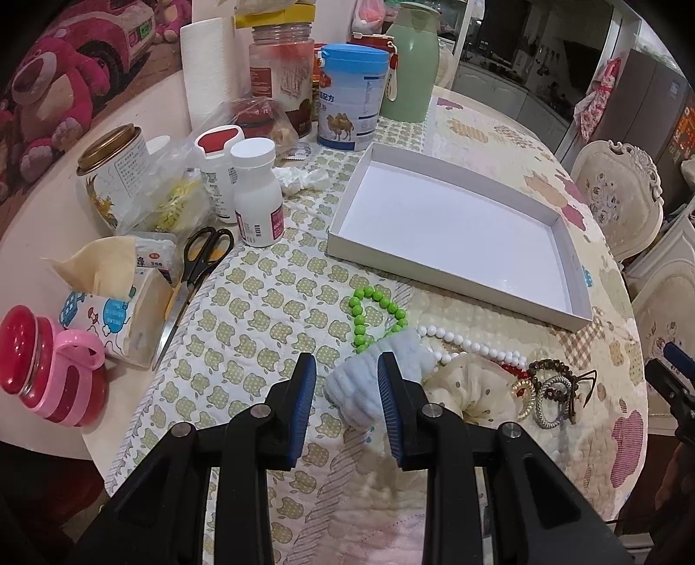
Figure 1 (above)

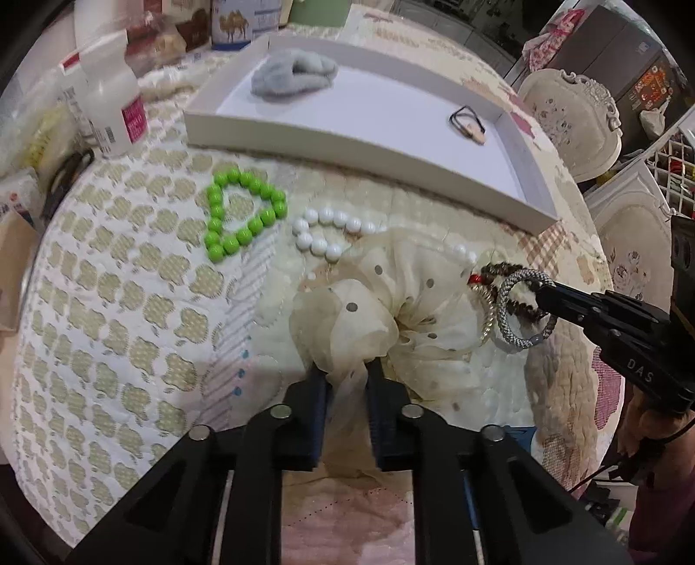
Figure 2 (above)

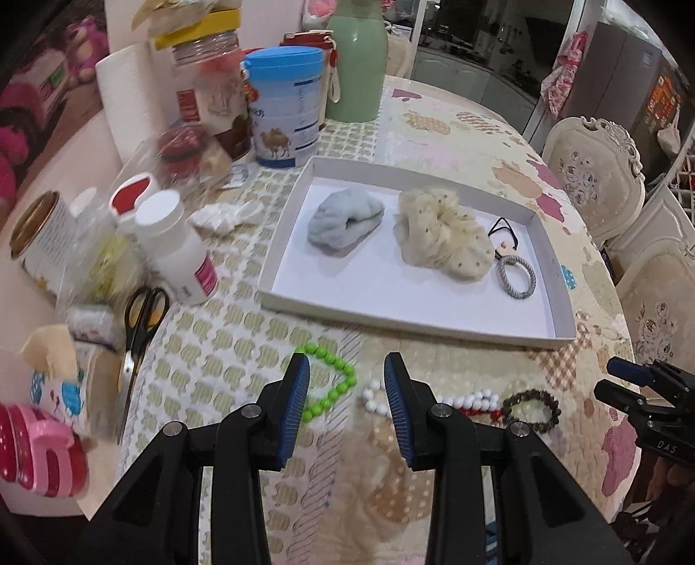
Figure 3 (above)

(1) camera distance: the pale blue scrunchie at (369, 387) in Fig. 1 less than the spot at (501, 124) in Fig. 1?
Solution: Yes
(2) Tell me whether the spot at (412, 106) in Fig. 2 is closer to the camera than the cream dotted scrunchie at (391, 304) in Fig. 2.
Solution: No
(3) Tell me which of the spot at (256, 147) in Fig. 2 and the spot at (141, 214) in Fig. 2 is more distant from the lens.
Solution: Farther: the spot at (256, 147) in Fig. 2
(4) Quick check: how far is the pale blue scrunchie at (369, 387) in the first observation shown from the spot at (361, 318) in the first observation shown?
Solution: Around 0.075m, point to point.
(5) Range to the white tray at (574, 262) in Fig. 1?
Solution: It's about 0.285m away.
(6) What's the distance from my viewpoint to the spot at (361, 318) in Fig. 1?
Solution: 0.237m from the camera.
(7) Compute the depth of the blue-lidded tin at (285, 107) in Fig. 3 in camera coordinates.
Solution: I'd say 0.267m.
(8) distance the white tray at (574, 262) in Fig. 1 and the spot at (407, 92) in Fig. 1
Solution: 0.444m
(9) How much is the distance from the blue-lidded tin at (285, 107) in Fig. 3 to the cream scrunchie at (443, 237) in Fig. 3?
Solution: It's about 0.247m.
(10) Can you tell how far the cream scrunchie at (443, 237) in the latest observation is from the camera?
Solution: The cream scrunchie at (443, 237) in the latest observation sits about 0.257m away.
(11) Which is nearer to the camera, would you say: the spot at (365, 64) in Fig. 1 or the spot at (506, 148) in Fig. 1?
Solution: Closer: the spot at (365, 64) in Fig. 1
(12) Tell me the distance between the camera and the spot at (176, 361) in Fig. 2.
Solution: Around 0.116m.
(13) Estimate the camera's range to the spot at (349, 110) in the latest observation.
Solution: About 0.426m from the camera.
